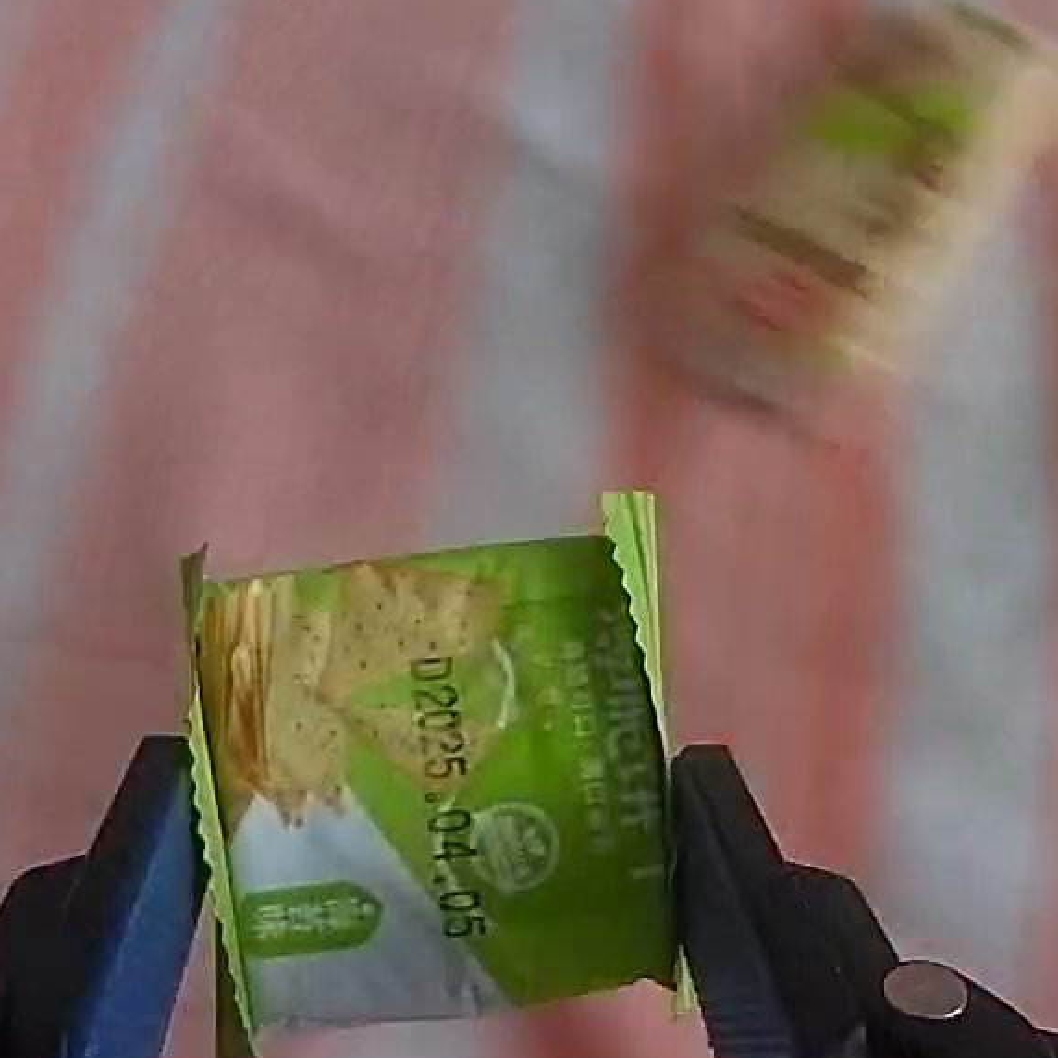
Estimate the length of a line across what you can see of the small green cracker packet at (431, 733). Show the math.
Actual size ≈ 4.4 cm
Edge pixels: (412, 553), (463, 1017)
Apparent size = √((463 − 412)² + (1017 − 553)²) = 467 px
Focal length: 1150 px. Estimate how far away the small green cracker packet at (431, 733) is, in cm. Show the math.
Depth = focal length × actual size ÷ apparent size = 1150 × 4.4 ÷ 467 = 10.8 cm
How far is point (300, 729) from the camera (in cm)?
10.2
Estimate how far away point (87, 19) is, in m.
0.308
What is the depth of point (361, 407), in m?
0.217
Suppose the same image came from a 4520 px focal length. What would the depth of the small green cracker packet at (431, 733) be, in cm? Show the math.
Depth = focal length × actual size ÷ apparent size = 4520 × 4.4 ÷ 467 = 42.6 cm
